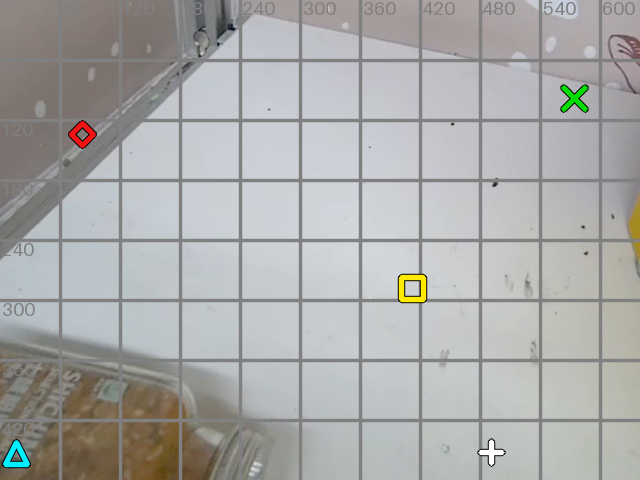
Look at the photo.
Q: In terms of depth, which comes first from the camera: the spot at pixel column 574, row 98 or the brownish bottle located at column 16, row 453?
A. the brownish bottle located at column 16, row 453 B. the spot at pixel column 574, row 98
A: A
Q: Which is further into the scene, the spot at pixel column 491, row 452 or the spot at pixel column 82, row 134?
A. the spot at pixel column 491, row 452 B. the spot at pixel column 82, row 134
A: B
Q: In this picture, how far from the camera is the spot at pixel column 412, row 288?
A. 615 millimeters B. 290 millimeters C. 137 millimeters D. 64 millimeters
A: B
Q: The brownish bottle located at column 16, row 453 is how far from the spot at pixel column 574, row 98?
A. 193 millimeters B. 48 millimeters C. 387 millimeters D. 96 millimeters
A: C
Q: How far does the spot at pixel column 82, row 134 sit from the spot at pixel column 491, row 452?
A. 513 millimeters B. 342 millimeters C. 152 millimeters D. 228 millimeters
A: B
